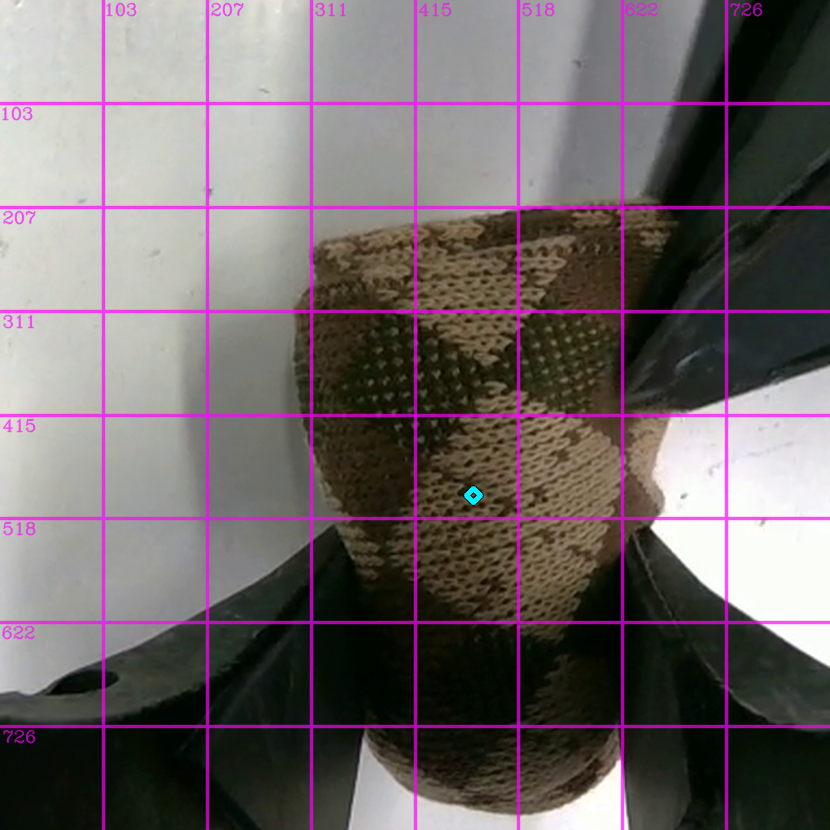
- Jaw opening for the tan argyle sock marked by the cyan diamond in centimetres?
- ~4.9 cm
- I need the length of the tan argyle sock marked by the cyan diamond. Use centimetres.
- ~8.2 cm
